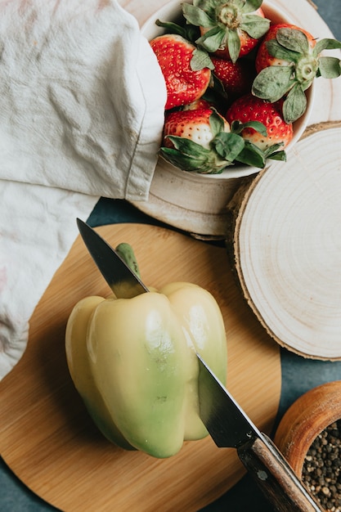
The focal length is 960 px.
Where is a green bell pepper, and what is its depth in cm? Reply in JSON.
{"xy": [145, 364], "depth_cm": 49.8}
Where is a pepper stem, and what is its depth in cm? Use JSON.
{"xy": [128, 257], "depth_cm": 53.9}
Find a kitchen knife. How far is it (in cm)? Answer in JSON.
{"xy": [111, 264], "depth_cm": 52.5}
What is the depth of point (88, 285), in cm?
55.2
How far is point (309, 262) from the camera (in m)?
0.55
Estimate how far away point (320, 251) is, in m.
0.55
